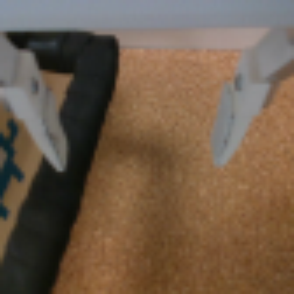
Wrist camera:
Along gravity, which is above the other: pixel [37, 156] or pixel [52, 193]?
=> pixel [52, 193]
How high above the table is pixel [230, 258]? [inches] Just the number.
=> 0.0
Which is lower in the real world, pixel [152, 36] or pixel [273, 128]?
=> pixel [273, 128]
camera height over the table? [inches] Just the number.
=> 13.5
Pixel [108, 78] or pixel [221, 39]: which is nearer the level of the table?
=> pixel [221, 39]
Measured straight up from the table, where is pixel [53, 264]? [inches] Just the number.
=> 5.9
